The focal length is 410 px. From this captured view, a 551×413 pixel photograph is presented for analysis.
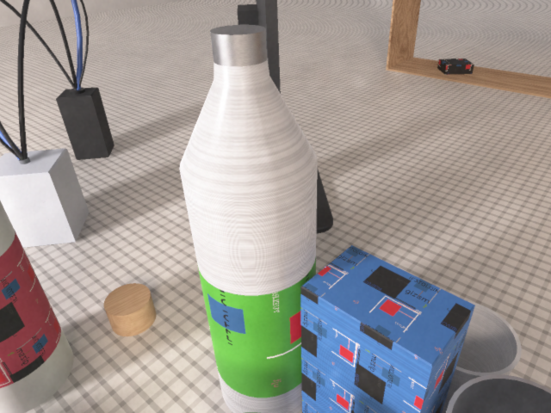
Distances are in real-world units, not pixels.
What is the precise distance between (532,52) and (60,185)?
153.1cm

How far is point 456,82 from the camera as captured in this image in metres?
1.146

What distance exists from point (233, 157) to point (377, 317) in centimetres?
13.0

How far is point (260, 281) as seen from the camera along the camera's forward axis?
0.267 m

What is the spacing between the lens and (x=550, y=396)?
25.8cm

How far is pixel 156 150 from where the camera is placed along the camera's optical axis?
84.1 centimetres

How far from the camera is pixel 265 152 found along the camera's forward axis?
231mm

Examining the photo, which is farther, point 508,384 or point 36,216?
point 36,216

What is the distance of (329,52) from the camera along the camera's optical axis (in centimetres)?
148.6

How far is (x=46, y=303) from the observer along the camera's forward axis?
1.256 feet

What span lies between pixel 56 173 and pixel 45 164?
0.018 meters

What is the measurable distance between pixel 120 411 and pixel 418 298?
28.5cm

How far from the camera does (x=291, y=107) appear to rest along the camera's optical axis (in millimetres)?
1024

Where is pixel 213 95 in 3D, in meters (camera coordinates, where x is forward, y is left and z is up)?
(0.234, 0.035, 0.063)

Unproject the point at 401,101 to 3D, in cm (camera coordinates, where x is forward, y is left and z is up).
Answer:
(102.7, -31.7, 26.2)

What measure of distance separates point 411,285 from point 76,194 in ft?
1.673

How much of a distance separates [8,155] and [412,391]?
1.926ft

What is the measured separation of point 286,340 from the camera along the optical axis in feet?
0.999

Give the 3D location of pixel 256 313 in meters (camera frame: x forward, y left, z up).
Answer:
(0.283, 0.013, -0.073)

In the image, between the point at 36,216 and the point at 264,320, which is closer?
the point at 264,320
